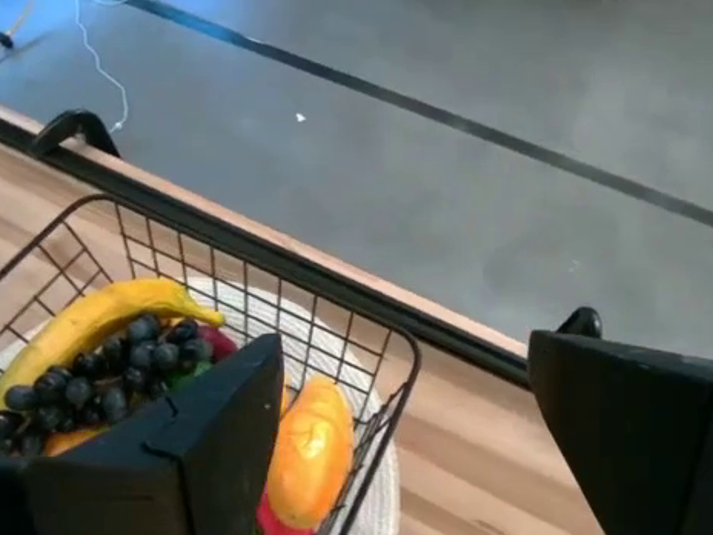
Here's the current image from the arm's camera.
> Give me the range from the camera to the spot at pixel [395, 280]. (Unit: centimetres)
151.0 cm or so.
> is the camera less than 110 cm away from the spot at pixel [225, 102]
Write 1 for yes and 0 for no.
0
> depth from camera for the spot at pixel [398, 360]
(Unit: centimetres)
46.3 cm or so.
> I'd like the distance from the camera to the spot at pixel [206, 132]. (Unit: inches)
71.5 in or so.
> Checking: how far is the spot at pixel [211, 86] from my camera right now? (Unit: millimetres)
Depth: 1957 mm.
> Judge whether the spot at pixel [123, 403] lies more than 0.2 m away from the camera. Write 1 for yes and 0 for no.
1
